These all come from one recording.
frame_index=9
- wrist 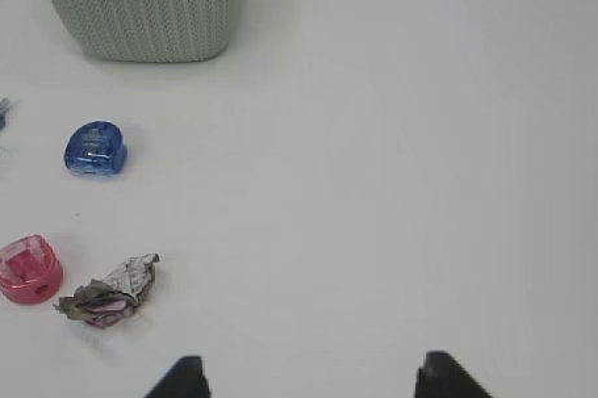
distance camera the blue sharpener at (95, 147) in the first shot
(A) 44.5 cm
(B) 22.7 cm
A
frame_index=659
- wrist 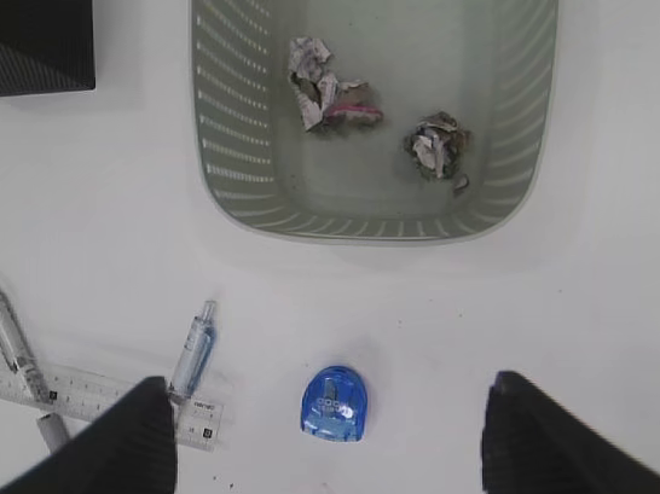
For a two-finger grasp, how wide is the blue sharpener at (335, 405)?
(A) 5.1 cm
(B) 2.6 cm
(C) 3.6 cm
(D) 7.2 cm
C
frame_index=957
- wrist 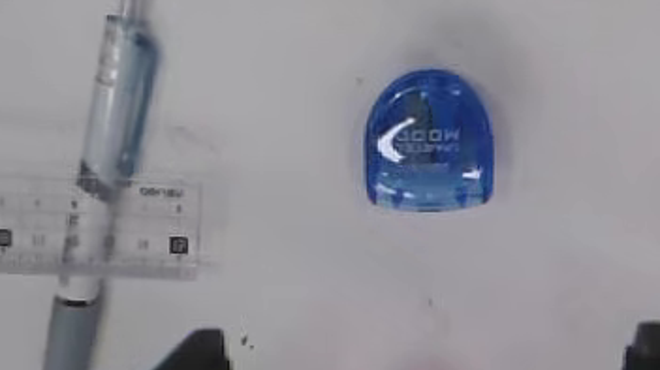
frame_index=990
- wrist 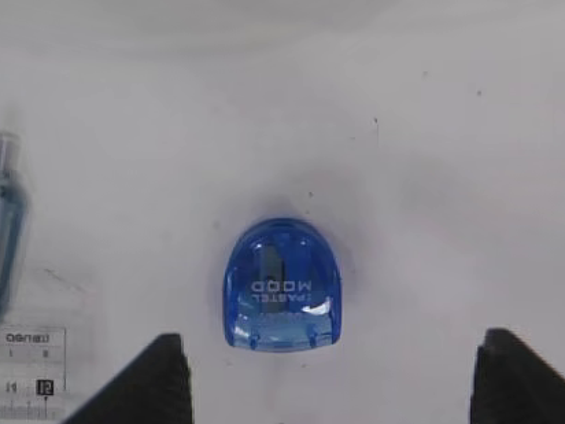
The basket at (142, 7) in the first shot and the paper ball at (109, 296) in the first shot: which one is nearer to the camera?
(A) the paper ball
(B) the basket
A
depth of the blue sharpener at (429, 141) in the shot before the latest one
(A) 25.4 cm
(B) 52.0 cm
A
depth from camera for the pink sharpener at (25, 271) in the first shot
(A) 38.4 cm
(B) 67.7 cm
A
